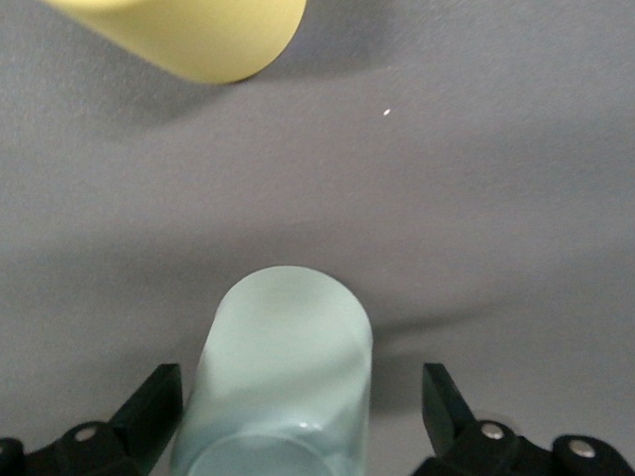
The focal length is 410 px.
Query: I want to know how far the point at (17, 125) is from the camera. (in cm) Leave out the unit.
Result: 17
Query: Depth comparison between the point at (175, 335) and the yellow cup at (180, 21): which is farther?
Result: point at (175, 335)
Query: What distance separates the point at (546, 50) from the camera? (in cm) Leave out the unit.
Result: 16
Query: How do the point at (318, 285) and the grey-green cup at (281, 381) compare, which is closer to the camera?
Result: grey-green cup at (281, 381)
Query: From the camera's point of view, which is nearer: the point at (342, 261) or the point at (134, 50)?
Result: point at (134, 50)
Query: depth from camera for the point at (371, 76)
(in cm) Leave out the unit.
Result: 16
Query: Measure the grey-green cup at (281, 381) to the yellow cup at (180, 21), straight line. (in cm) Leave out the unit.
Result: 10
